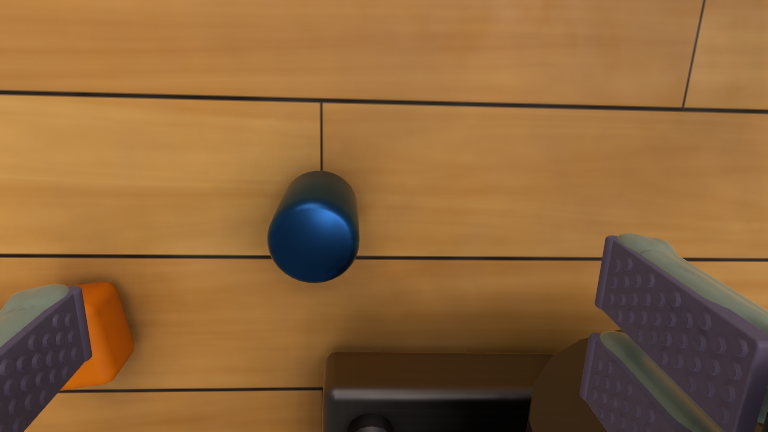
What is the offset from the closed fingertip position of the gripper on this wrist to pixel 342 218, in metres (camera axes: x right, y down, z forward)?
(-0.012, -0.024, 0.140)

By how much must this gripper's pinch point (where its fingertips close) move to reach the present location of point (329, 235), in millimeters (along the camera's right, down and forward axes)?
(-19, -15, 141)

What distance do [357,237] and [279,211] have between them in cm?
4.2

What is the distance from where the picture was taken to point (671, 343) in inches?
3.96

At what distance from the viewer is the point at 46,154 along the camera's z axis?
12.32 inches

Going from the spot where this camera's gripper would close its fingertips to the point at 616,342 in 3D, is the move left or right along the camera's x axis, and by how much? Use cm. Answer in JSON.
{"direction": "right", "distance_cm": 6.4}

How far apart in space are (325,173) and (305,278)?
73mm

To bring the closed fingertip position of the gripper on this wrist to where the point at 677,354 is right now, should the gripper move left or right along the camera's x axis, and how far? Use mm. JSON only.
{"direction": "right", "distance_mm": 63}

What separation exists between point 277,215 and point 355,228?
0.132 feet

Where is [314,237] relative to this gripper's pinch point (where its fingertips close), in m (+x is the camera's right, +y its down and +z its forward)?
(-0.027, -0.014, 0.141)

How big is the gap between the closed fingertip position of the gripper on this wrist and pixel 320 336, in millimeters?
243

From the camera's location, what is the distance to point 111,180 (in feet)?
1.049

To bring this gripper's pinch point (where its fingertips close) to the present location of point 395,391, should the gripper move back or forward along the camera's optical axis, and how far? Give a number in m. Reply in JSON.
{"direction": "forward", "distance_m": 0.195}

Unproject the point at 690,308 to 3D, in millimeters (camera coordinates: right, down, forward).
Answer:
(55, 17, 95)

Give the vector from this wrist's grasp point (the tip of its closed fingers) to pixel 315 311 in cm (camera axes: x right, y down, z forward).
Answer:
(-3.7, 3.9, 22.7)

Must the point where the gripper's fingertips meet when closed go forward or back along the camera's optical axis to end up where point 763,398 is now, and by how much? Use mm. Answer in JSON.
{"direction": "back", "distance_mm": 45}

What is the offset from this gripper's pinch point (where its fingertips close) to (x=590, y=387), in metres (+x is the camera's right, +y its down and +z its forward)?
(0.060, 0.018, 0.005)

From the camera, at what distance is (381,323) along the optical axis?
0.361 meters

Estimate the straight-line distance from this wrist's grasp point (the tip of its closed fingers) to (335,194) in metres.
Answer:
0.162

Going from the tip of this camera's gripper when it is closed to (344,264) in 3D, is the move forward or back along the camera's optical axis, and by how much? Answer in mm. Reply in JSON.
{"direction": "forward", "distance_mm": 147}
